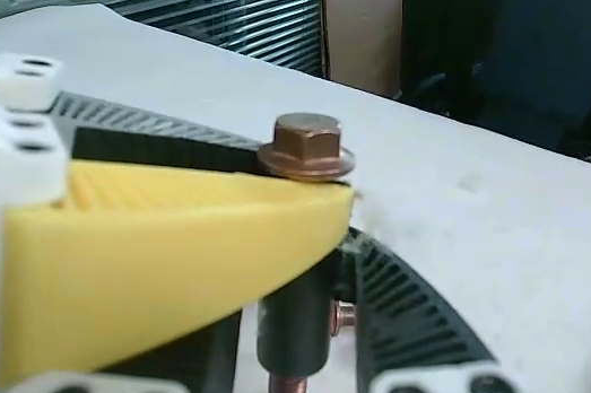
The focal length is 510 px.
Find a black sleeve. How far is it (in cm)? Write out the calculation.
Pixel: (295, 320)
Edge pixels: (258, 308), (329, 317)
Apparent size = √((329 − 258)² + (317 − 308)²) = 72 px
Actual size ≈ 1.8 cm
Depth = focal length × actual size ÷ apparent size = 510 × 1.8 ÷ 72 = 12.8 cm
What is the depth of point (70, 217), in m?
0.061
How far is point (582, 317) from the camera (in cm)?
28.9
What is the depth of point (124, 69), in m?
0.553
